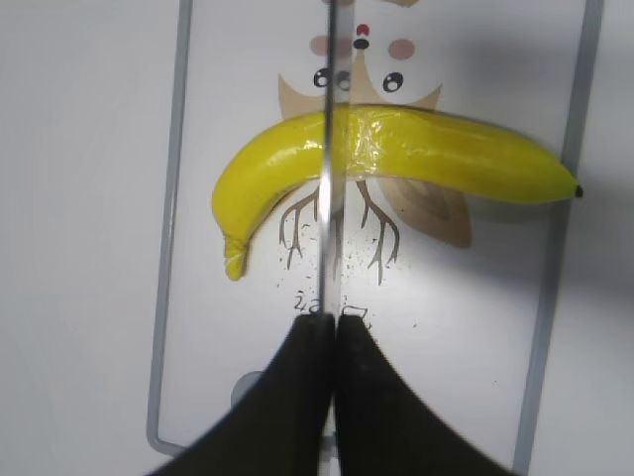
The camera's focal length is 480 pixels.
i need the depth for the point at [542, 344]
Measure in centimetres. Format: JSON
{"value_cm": 25.1}
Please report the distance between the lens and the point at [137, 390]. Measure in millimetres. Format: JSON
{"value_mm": 326}
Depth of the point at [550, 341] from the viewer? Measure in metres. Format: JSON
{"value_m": 0.254}
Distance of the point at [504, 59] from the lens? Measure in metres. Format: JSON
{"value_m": 0.245}
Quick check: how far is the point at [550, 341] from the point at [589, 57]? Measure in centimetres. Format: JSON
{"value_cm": 14.3}
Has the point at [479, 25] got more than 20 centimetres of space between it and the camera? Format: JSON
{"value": true}
